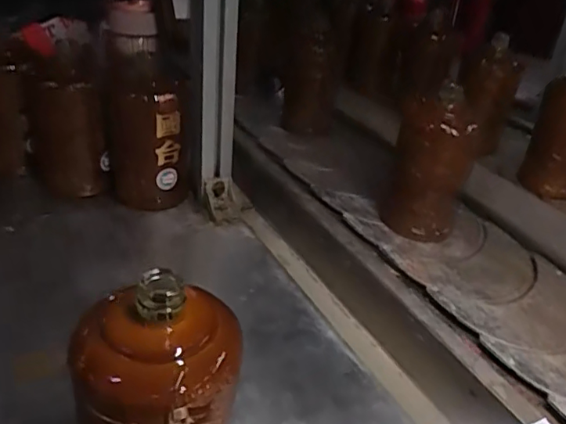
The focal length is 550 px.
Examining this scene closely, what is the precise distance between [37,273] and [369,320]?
362 mm

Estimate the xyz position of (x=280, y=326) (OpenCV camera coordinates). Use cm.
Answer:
(-0.2, 11.6, 55.8)

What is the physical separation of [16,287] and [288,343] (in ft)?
0.931

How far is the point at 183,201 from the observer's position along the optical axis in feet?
2.464

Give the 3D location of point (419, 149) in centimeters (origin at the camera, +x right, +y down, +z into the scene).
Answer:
(15.8, -7.2, 63.0)

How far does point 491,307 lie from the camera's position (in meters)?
0.576

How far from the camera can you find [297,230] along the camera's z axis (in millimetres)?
715

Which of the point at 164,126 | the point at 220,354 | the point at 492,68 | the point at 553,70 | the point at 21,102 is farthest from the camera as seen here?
the point at 553,70

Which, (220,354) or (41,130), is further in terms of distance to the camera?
(41,130)

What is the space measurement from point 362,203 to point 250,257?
0.617 feet

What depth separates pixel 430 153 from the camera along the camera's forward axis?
0.629 meters

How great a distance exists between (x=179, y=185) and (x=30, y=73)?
26.8cm

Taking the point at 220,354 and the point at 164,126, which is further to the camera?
the point at 164,126

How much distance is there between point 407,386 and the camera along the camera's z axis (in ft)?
1.861

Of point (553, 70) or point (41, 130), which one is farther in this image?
point (553, 70)

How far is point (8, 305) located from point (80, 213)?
19.4 cm

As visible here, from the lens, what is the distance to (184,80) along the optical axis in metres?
0.703

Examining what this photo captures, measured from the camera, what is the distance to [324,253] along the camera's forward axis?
659 millimetres

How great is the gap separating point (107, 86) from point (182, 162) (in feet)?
0.439

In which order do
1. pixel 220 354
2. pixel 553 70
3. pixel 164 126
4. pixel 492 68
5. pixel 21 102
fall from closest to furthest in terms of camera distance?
pixel 220 354
pixel 164 126
pixel 21 102
pixel 492 68
pixel 553 70

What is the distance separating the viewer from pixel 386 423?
48.0 cm

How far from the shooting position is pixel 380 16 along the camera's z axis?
3.952 feet

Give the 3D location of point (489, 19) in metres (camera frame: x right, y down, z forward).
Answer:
(0.546, -0.510, 1.439)
